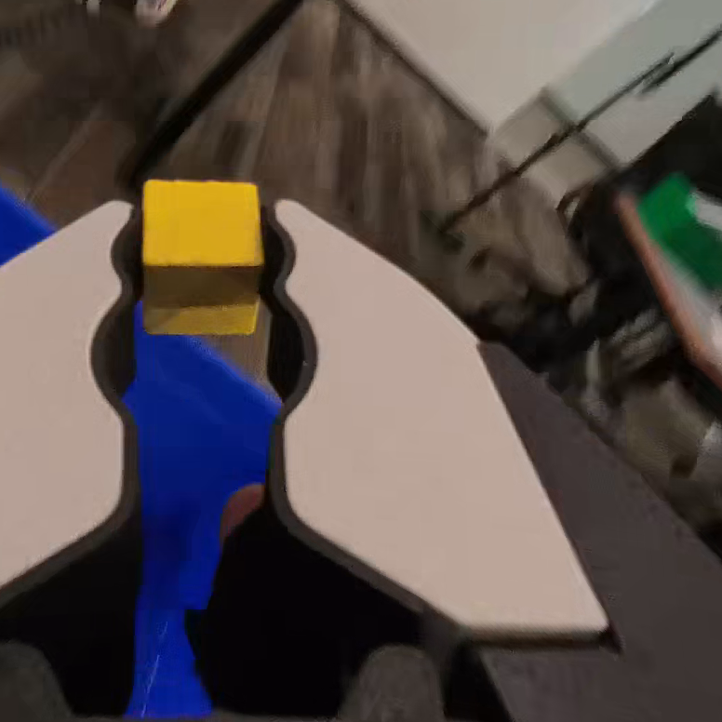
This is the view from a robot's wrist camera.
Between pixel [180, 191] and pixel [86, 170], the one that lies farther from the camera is pixel [86, 170].
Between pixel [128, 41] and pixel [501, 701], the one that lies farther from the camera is pixel [128, 41].
